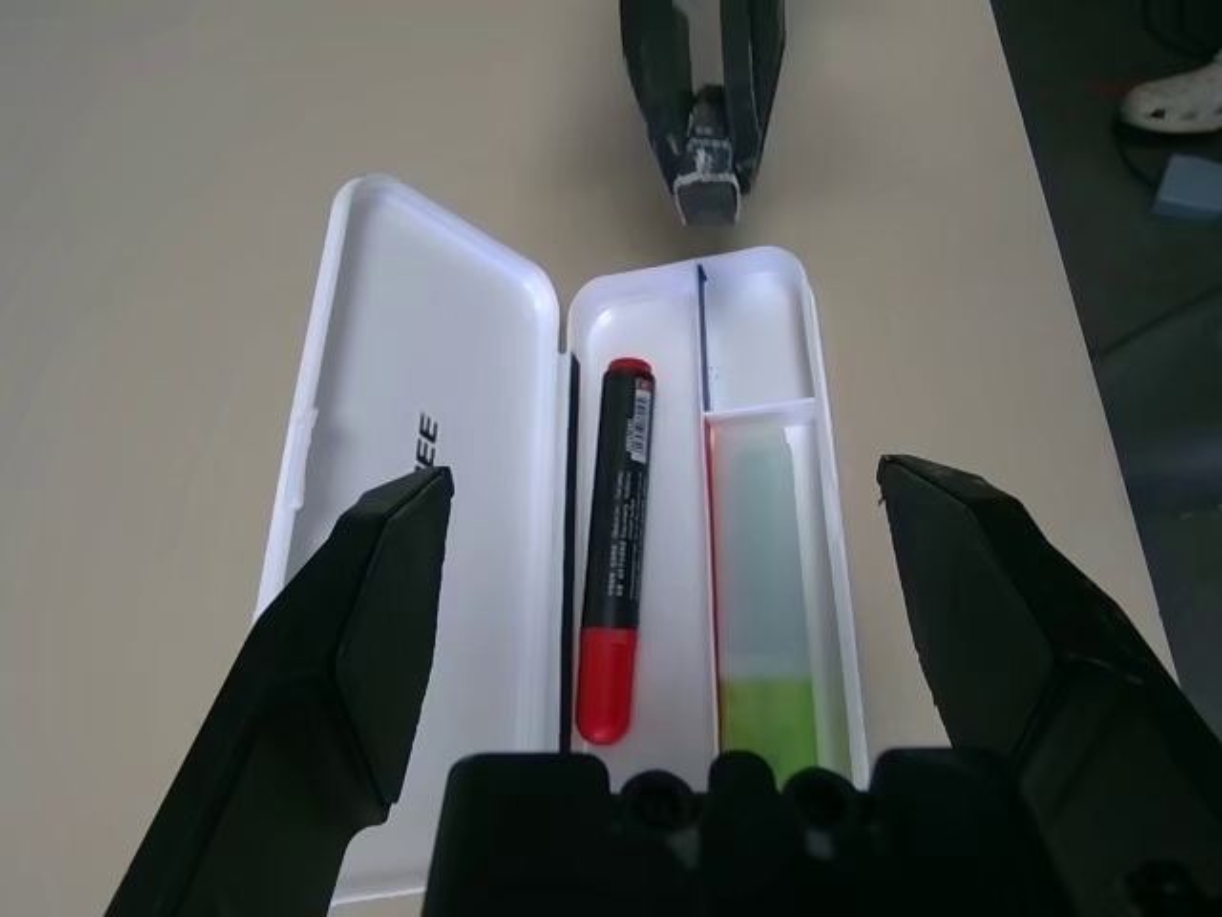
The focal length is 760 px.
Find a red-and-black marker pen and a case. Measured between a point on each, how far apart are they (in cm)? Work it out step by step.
Red-and-black marker pen: pixel (625, 415), depth ≈ 25.3 cm
Case: pixel (434, 363), depth ≈ 23.4 cm
Gap in the image plane ≈ 6.1 cm
Depth gap = 25.3 − 23.4 = 1.9 cm
Distance = √(gap in the image plane² + depth gap²) = √(6.1² + 1.9²) = 6.4 cm
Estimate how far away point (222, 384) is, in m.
0.336
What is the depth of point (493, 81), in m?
0.367
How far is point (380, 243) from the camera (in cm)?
23.1
